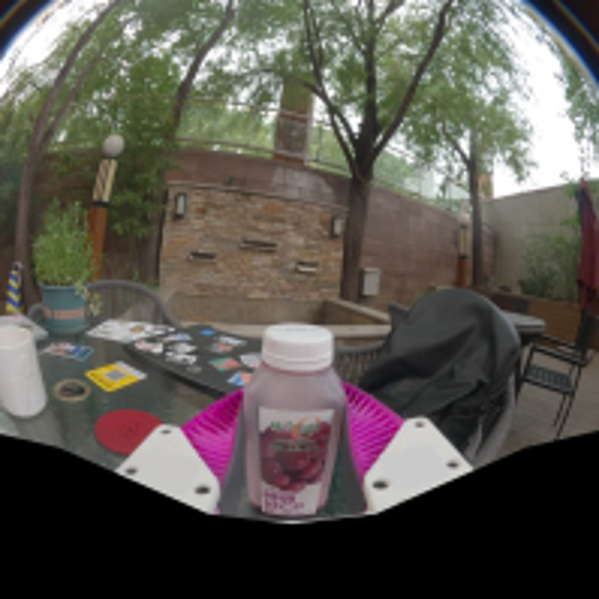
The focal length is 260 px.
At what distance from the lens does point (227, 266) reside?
3.17 metres

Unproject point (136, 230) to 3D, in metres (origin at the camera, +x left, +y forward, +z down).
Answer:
(1.774, 2.400, -0.733)

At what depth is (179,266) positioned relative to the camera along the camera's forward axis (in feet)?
9.56

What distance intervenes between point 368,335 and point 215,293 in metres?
1.94

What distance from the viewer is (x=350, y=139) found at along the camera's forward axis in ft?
11.05

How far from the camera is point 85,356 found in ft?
1.19

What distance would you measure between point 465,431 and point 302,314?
3.47 metres

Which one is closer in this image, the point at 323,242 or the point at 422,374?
the point at 422,374

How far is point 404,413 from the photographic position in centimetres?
38.4

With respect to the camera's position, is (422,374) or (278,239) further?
(278,239)

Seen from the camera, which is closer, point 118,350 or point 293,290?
point 118,350

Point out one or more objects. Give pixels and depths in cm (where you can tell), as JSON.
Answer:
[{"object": "red umbrella", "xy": [591, 260]}, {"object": "potted plant", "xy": [64, 260]}, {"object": "red lid", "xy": [127, 431], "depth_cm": 22.0}, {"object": "white cup", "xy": [16, 368]}, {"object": "tabletop", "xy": [136, 371], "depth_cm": 37.4}, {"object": "clear bottle", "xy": [293, 431]}]

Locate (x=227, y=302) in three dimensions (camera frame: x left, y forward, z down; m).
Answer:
(0.913, 3.248, 0.044)

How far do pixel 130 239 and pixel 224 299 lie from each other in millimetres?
1389

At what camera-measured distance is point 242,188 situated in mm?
3066

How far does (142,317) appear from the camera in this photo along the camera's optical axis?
3.346 ft

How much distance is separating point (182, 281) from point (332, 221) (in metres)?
2.24

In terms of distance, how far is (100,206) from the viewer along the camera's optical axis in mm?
1867
